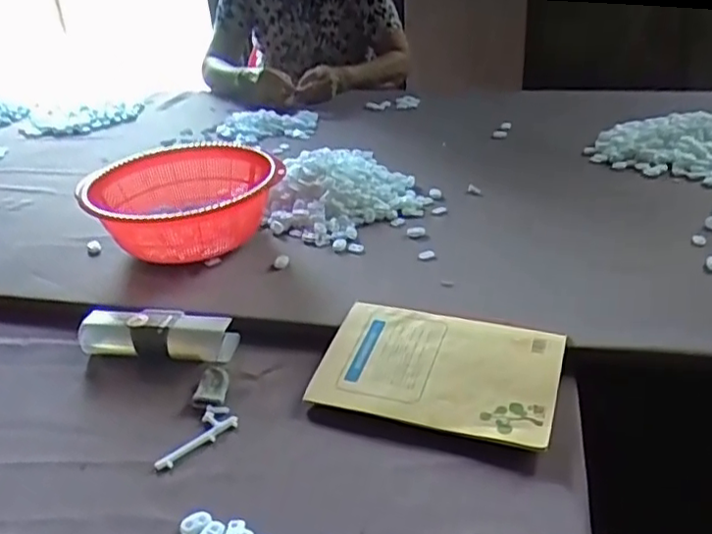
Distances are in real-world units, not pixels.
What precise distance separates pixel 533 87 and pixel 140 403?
47.12 inches

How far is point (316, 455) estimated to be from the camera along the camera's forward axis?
53.9 cm

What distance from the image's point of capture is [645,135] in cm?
104.1

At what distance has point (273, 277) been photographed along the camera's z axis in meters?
0.779

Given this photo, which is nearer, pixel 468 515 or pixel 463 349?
pixel 468 515

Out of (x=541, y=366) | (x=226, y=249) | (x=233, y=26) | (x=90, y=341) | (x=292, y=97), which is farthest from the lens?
(x=233, y=26)

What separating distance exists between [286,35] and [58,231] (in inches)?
37.75

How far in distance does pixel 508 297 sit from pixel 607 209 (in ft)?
0.878

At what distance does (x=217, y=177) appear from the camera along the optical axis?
926mm

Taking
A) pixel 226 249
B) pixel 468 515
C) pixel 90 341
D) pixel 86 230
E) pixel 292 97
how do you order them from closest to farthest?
1. pixel 468 515
2. pixel 90 341
3. pixel 226 249
4. pixel 86 230
5. pixel 292 97

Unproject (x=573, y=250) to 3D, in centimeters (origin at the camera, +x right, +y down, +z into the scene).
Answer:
(37.5, -2.8, 111.7)

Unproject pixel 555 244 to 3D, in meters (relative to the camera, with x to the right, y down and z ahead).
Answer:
(0.336, -0.037, 1.089)

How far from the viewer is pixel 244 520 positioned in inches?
18.60

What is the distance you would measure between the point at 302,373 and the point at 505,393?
192mm

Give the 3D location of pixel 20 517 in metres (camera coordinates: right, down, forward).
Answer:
(-0.256, 0.191, 0.494)

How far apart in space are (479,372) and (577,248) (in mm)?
599

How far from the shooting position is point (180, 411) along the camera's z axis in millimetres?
588

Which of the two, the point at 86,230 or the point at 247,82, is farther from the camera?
the point at 247,82

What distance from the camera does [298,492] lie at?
0.504 meters

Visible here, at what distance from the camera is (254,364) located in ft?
2.101

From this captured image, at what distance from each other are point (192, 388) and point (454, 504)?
0.273 m

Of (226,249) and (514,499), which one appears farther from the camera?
(226,249)

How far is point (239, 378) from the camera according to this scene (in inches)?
24.46
